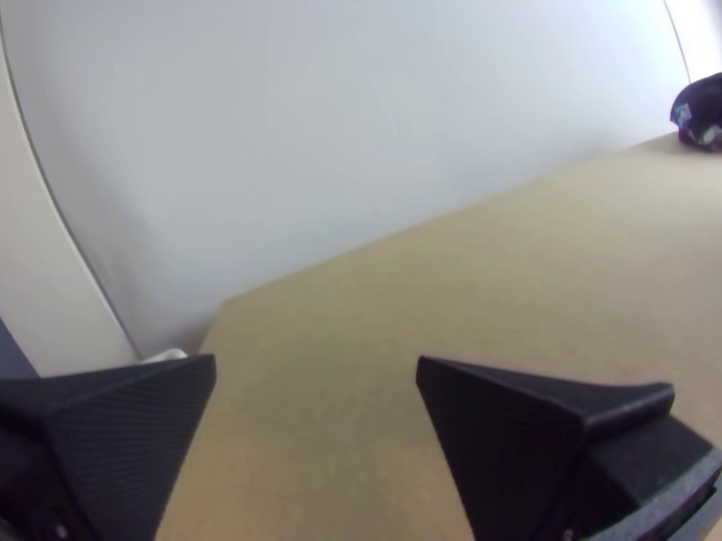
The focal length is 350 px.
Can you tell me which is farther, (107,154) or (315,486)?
(107,154)

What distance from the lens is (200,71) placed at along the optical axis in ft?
1.648

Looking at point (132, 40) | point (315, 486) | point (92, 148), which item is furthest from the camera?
point (92, 148)

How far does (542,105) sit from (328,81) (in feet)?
1.503

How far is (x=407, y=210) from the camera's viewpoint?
2.224 ft

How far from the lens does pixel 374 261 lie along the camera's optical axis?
0.432m

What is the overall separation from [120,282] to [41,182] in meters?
0.329

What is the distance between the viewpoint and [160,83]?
496mm

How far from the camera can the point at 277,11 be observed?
478mm

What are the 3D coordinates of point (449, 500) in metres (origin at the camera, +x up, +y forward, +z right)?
(-0.119, 0.148, 0.051)

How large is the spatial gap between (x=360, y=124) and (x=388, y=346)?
0.454 metres

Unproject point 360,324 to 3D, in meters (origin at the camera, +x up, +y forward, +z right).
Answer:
(-0.050, 0.323, 0.000)

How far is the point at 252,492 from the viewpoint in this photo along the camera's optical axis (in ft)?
0.607

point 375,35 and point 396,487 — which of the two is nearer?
point 396,487

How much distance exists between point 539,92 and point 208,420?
811 millimetres

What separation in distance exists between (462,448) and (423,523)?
101 millimetres

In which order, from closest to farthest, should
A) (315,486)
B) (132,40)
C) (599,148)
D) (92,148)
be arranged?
1. (315,486)
2. (132,40)
3. (92,148)
4. (599,148)

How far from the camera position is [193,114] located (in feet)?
1.755

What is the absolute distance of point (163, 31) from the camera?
1.481 ft

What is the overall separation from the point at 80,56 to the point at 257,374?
2.368ft

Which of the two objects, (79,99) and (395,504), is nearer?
(395,504)

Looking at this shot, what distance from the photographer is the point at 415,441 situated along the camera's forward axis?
191mm

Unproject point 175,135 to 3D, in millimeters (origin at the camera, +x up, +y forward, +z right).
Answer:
(258, 545, -338)
